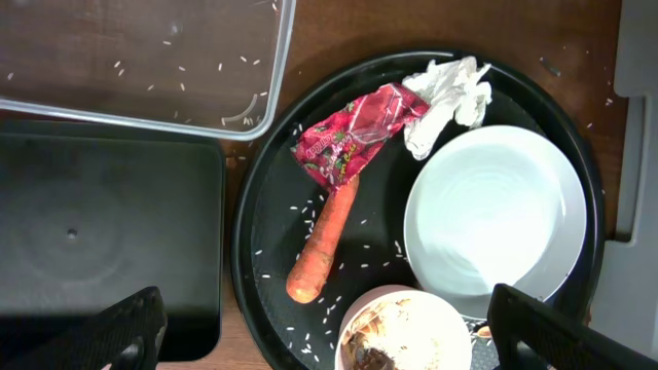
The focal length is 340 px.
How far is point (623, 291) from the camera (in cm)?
33.1
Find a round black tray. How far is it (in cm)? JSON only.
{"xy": [270, 230], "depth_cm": 31.1}
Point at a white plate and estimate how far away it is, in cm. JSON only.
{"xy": [497, 217], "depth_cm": 33.6}
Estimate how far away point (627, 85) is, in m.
0.34
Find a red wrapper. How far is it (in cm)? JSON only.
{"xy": [336, 147], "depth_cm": 30.1}
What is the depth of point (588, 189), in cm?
33.2
